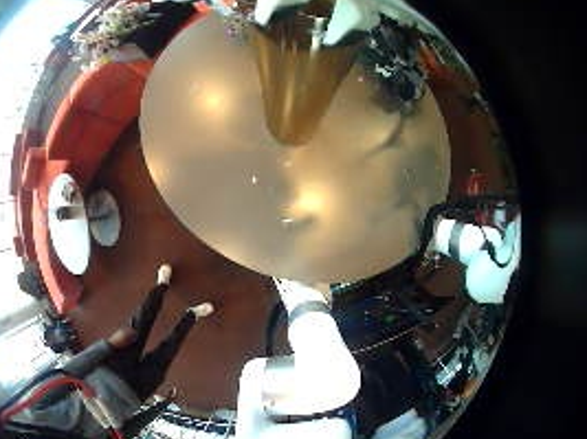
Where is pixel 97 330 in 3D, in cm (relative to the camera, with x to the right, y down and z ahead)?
(-285.0, 181.3, 93.2)

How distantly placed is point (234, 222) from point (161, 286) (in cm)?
117.0

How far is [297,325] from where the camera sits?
10.35 inches

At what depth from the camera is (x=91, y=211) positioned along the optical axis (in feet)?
2.727

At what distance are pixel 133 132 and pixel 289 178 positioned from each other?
1.652 m

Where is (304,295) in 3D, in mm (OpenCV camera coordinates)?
(31, 160, 343)

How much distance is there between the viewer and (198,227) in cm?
32.4

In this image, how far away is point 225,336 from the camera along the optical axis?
1207 mm

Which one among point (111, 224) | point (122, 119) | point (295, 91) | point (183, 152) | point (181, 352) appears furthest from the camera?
point (181, 352)

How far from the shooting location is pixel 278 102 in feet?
0.627

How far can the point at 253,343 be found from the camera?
49.24 inches

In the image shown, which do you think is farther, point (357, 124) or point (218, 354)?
point (218, 354)

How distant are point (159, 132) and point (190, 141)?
9.9cm

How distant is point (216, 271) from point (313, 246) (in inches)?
41.74

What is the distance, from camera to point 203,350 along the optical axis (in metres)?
1.192

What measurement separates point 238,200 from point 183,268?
3.866 feet

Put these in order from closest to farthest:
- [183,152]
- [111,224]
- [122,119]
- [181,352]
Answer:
[183,152] → [122,119] → [111,224] → [181,352]

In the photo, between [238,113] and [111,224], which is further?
[111,224]

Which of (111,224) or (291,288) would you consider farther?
(111,224)

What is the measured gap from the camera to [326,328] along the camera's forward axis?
0.253 metres

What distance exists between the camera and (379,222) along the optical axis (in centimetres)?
37.8

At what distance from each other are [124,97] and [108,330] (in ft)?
9.804

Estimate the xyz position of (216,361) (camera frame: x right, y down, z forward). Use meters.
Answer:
(-0.666, 1.510, 1.226)
